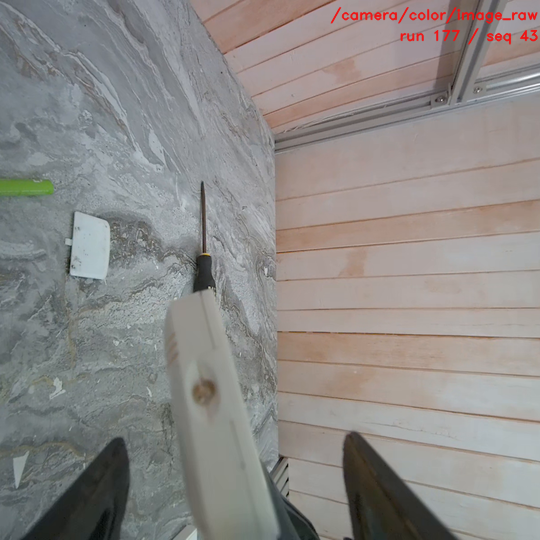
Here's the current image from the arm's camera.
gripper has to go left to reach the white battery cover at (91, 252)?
yes
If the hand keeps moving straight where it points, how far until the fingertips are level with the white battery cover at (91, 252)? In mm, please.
about 172 mm
